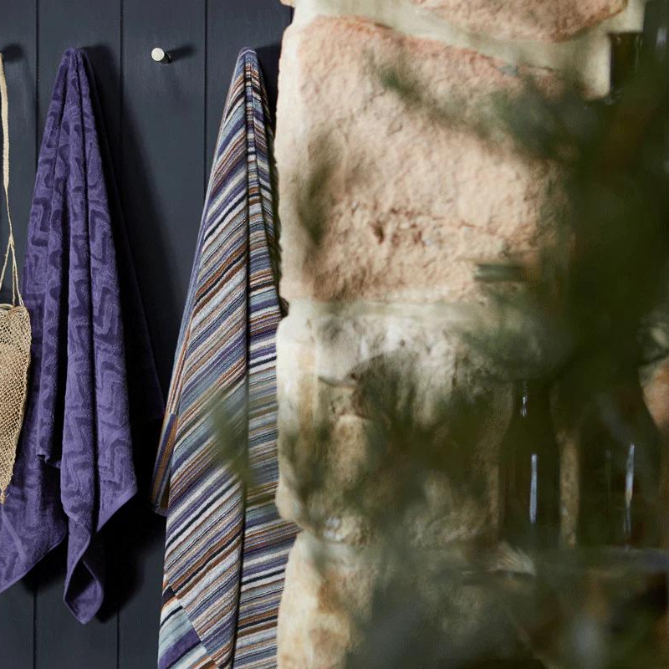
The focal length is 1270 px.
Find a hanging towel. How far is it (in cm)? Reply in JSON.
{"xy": [74, 361], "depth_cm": 183.6}
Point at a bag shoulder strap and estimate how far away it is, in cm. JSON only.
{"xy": [6, 181], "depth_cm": 192.1}
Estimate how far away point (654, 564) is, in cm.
96.4
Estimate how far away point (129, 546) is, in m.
1.942
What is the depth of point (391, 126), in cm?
112.3
